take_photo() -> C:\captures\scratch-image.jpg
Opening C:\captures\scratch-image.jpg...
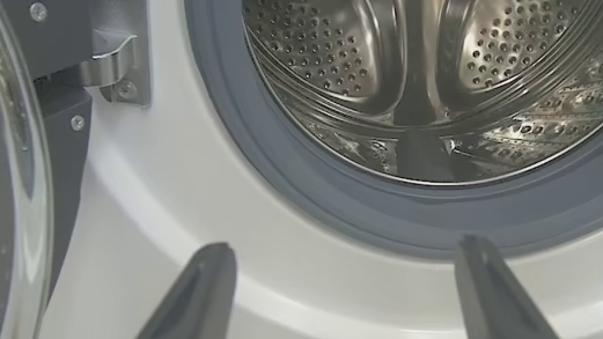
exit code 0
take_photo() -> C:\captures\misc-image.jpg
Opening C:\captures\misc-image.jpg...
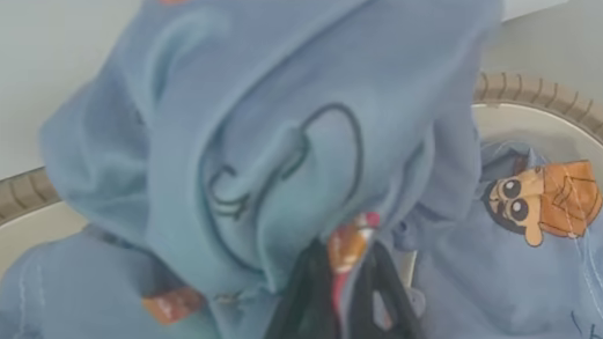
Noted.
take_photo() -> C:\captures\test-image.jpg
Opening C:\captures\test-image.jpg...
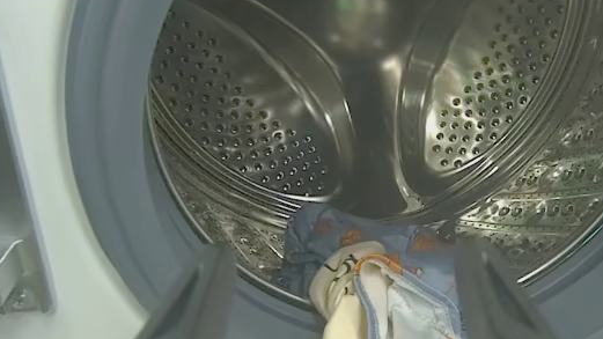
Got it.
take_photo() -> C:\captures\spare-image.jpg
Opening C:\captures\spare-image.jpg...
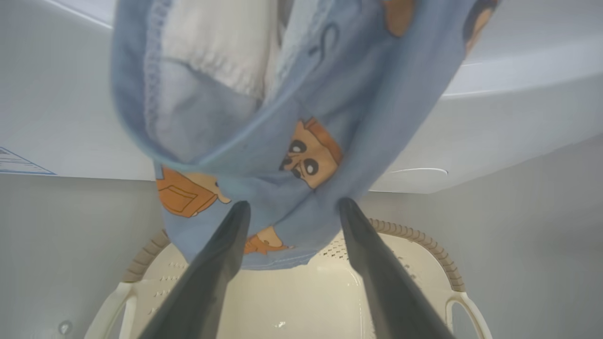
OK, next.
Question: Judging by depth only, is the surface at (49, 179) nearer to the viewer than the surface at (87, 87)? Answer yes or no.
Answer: no

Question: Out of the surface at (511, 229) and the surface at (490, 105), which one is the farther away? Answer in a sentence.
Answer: Comparing the surface at (490, 105) and the surface at (511, 229), the more distant object is the surface at (511, 229).

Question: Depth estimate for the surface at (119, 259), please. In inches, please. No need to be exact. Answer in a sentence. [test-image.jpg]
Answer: Measured from the camera, the surface at (119, 259) is 10 in away.

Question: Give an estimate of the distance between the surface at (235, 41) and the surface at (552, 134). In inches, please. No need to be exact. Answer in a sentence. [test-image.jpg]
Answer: The 3D distance between the surface at (235, 41) and the surface at (552, 134) comes to 14 in.

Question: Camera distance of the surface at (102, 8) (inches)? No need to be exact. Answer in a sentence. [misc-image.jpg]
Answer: Measured from the camera, the surface at (102, 8) is 8 in away.

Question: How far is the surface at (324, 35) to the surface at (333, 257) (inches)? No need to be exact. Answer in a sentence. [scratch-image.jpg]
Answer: The direct distance between the surface at (324, 35) and the surface at (333, 257) works out to 13 in.

